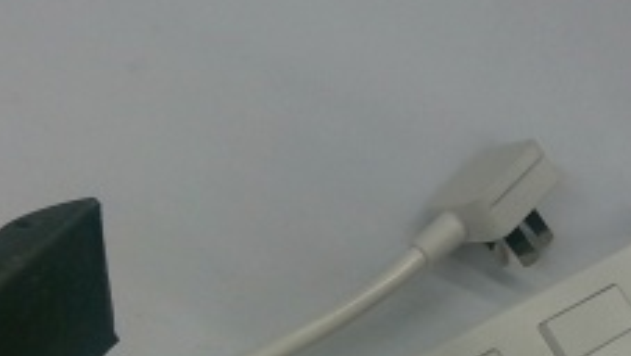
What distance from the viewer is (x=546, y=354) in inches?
6.80

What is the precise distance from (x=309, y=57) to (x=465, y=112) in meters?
0.068

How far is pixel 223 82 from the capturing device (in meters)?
0.248

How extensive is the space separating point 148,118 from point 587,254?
174mm

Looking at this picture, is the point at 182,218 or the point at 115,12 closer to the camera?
the point at 182,218

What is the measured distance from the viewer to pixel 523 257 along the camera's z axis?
0.195 metres

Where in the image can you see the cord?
(312,335)

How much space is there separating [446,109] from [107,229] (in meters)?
0.136

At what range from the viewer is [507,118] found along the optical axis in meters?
0.235

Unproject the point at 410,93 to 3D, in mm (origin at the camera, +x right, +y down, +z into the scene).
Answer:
(38, -34, 242)

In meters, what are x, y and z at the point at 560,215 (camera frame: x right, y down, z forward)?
(0.090, 0.014, 0.217)

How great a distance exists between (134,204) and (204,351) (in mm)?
62

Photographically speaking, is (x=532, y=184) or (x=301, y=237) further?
(x=301, y=237)

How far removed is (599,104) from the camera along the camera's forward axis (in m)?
0.236

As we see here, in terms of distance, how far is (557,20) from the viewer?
25.4 centimetres

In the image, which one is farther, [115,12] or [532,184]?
[115,12]

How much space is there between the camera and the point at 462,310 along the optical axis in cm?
20.4

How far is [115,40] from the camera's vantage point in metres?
0.260
